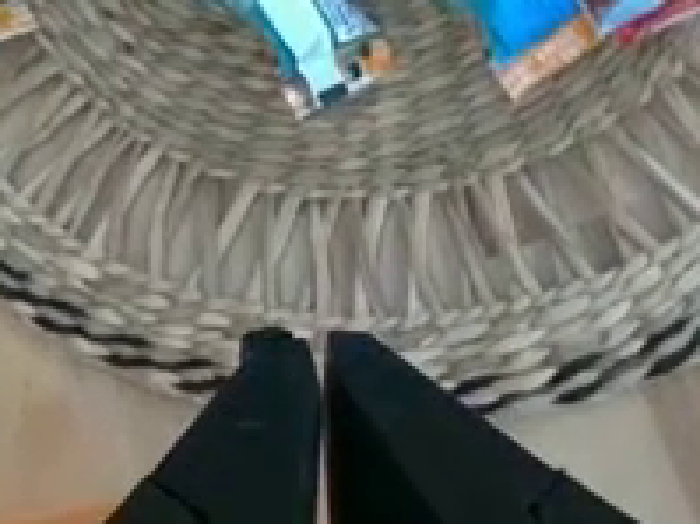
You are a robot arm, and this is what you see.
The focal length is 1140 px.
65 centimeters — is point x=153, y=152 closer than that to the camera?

yes

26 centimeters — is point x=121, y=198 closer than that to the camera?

no

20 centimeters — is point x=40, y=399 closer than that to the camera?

no

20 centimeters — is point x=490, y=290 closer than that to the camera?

no

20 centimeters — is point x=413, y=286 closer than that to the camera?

no

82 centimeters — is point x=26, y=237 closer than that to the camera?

yes

